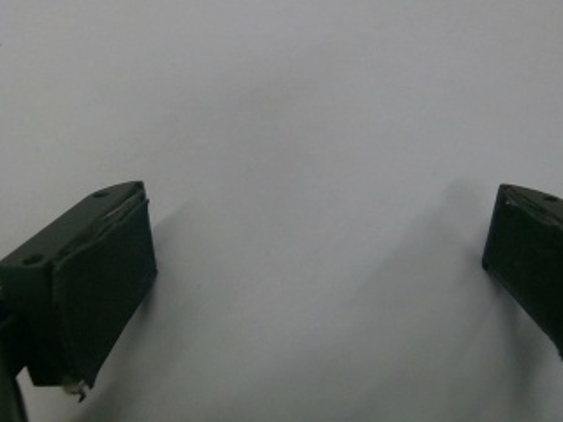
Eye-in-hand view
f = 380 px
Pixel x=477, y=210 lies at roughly 0.11 metres from the camera.
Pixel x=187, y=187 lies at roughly 0.11 metres from the camera.
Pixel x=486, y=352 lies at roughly 0.09 metres from the camera.
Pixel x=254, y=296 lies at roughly 0.10 metres from the camera.
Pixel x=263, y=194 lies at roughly 0.11 metres from the camera.
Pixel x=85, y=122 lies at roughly 0.12 metres from the camera.
